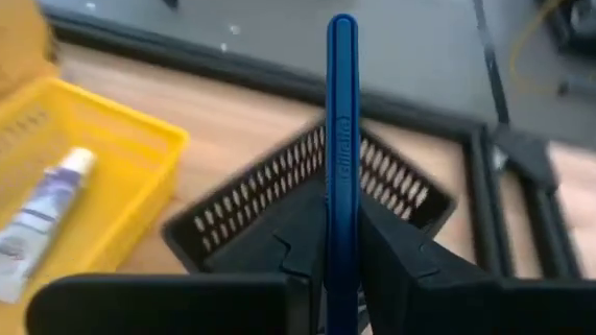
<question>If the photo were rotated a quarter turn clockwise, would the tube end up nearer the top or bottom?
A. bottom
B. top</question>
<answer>B</answer>
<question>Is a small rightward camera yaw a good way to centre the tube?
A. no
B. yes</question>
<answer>A</answer>
